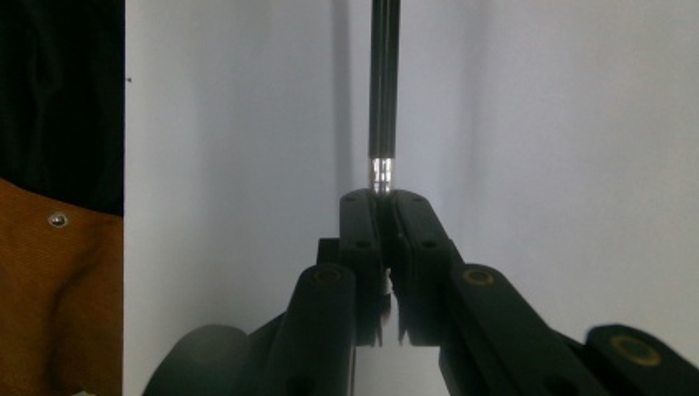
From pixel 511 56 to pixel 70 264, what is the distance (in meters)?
0.272

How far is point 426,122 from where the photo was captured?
0.159 meters

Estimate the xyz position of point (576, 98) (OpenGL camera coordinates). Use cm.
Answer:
(9.8, 4.3, -15.4)

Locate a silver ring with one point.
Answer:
(379, 172)

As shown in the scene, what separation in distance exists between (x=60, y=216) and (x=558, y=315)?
27.0 cm

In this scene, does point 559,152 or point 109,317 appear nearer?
point 559,152

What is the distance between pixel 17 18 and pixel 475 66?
0.855 ft

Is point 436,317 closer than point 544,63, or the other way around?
point 436,317

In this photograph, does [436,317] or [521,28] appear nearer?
[436,317]

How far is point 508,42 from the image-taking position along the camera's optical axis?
15.5 cm

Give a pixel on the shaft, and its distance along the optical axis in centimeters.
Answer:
(383,81), 8.4 centimeters

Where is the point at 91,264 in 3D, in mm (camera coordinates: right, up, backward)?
(-167, -44, -230)

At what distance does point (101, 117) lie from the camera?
231 mm

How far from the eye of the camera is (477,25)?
6.11 inches

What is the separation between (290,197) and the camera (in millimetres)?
165

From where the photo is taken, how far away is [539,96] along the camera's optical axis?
155mm

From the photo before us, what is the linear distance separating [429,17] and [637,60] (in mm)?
90

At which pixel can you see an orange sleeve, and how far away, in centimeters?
[56, 273], 21.9 centimeters

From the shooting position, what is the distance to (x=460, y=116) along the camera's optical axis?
0.158 meters

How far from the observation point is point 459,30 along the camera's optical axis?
156 millimetres
